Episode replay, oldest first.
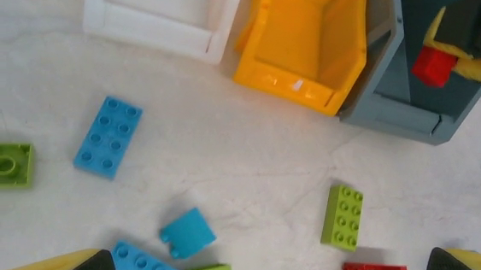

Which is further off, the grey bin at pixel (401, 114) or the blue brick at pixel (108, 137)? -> the grey bin
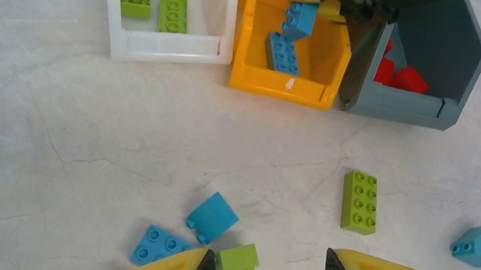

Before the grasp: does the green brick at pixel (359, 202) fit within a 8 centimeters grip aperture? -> yes
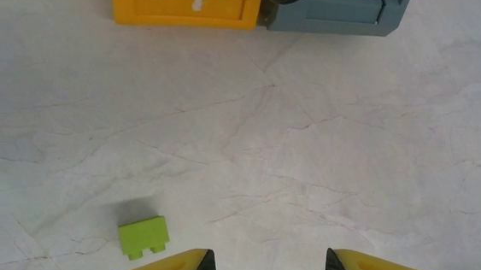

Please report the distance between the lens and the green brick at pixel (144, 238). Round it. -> about 23 centimeters
